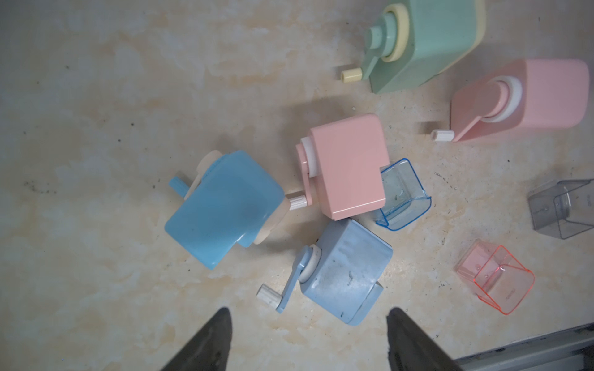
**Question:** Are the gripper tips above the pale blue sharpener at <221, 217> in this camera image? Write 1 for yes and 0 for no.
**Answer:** 0.

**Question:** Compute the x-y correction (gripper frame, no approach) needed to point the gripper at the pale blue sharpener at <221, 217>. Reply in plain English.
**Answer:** Shift it 6.2cm to the left and 0.5cm up.

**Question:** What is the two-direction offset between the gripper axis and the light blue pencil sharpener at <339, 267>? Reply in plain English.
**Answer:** You'd move 2.9cm to the right and 3.8cm down.

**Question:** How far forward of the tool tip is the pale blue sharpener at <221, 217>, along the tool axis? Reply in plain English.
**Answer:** About 6.9cm along the axis.

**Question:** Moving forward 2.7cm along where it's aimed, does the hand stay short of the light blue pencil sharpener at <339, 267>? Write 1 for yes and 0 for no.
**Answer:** 1

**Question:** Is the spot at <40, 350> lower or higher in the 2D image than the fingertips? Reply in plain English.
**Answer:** In the 2D image, the spot at <40, 350> appears lower than the fingertips.

